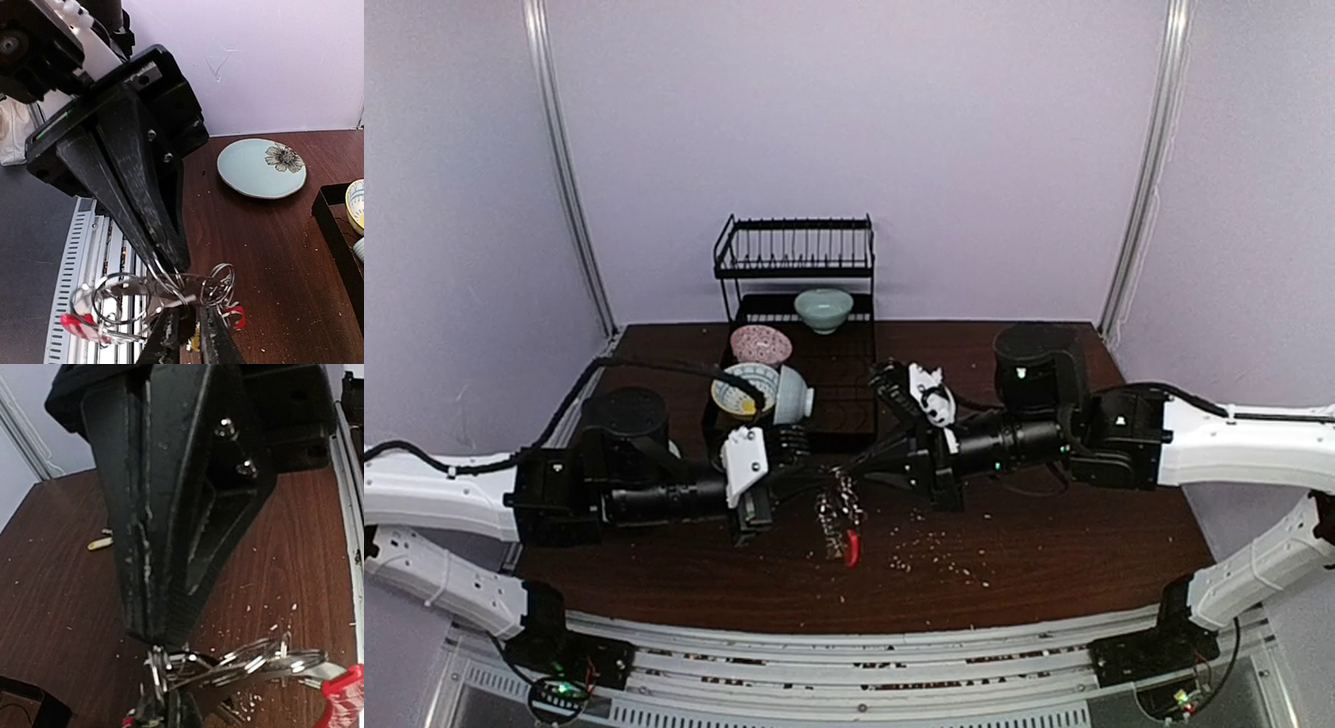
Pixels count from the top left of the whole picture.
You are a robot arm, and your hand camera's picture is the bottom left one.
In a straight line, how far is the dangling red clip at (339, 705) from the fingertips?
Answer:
roughly 0.060 m
